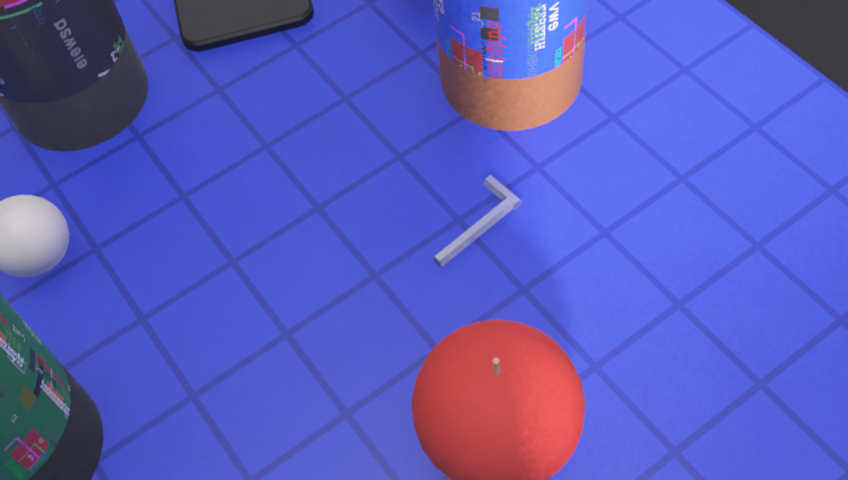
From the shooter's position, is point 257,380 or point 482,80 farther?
point 482,80

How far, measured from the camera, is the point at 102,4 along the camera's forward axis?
499 mm

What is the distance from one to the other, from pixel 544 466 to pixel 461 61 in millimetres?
206

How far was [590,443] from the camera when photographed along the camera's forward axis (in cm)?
43.4

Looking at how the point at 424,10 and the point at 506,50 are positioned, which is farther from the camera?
the point at 424,10

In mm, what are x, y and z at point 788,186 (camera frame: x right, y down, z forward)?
(177, -26, 496)

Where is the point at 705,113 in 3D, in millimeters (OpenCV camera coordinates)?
(145, -65, 523)

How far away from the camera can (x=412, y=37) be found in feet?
1.862

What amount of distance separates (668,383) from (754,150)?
13.7cm

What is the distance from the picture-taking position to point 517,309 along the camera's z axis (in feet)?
1.547

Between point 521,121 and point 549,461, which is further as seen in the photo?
point 521,121

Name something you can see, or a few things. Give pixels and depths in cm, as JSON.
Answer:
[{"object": "hex key", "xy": [483, 222], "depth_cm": 49.1}]

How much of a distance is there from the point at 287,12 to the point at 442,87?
10.4cm

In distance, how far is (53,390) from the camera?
0.404 metres

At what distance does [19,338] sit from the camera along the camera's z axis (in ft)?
1.244

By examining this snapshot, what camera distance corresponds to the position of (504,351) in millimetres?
391

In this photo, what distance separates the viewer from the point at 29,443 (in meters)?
0.392

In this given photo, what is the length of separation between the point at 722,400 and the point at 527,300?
0.318 feet
